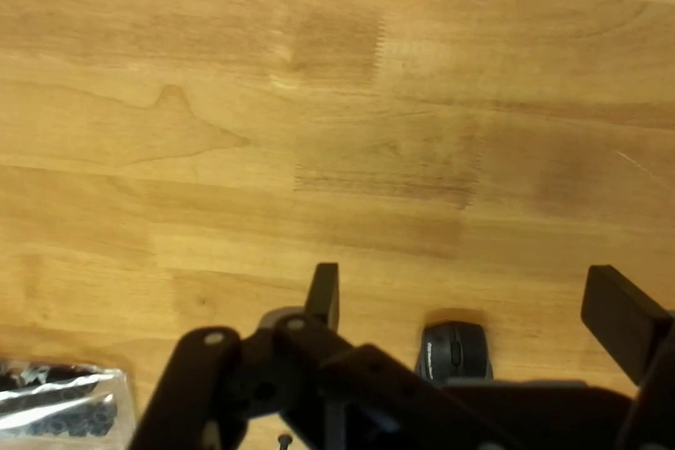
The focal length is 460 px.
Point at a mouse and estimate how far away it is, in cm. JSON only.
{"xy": [454, 343], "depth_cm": 38.6}
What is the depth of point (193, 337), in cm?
10.7
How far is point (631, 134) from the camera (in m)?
0.325
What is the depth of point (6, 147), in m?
0.337
